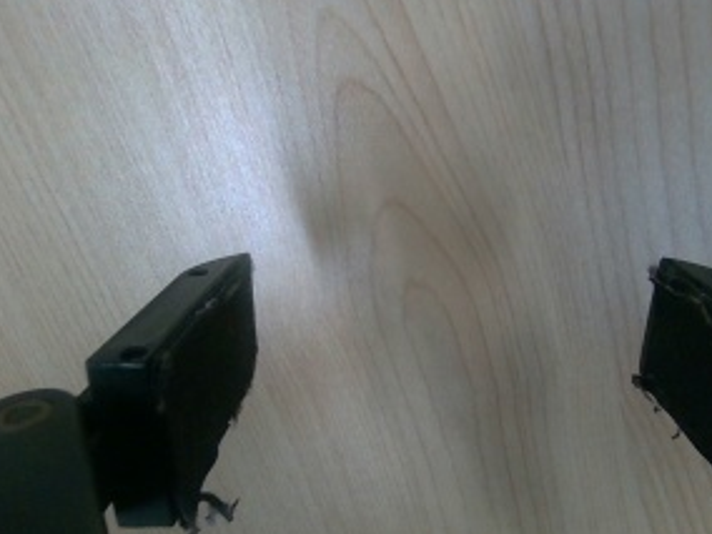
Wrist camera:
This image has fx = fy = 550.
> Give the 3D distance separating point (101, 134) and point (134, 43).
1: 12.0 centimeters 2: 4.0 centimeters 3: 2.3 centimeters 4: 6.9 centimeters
3: 2.3 centimeters
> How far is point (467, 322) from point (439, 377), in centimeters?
1.7 centimeters
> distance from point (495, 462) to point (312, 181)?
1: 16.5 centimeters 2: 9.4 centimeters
2: 9.4 centimeters
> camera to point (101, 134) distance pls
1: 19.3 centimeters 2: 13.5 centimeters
2: 13.5 centimeters
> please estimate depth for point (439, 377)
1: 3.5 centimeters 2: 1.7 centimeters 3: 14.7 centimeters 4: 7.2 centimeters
3: 14.7 centimeters
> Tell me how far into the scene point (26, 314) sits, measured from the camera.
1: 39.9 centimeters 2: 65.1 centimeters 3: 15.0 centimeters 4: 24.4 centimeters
3: 15.0 centimeters
